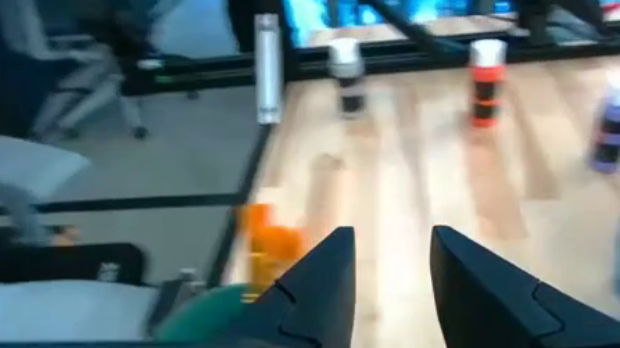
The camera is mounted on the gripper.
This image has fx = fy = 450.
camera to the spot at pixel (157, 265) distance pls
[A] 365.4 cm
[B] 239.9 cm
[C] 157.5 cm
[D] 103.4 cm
C
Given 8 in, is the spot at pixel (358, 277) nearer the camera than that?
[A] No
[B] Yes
A
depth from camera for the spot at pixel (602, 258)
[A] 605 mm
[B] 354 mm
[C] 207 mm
B
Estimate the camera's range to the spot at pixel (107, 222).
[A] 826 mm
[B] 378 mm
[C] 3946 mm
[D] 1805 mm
D
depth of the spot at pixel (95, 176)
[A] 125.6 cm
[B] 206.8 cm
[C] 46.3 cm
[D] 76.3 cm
B
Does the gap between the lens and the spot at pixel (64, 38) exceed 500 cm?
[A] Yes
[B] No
B
